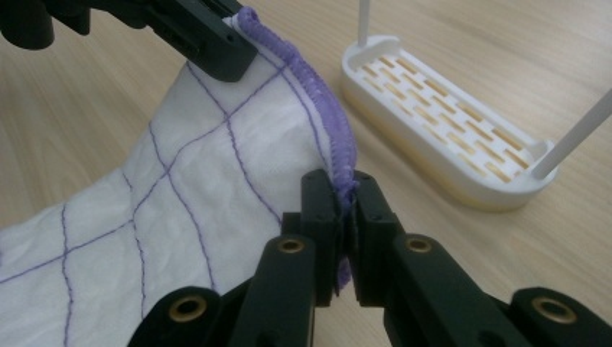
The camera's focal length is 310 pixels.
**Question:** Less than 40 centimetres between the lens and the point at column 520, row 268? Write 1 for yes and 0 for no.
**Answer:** 1

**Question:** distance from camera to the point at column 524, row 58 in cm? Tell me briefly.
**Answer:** The estimated depth of the point at column 524, row 58 from the camera is 27.0 centimetres.

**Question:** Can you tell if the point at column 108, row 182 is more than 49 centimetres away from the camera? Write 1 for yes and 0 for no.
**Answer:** 0

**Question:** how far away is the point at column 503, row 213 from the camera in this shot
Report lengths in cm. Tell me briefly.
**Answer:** Looking through the camera, the point at column 503, row 213 is about 19.3 centimetres away.

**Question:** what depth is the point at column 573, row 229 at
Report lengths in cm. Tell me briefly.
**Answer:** The depth of the point at column 573, row 229 is 18.5 centimetres.

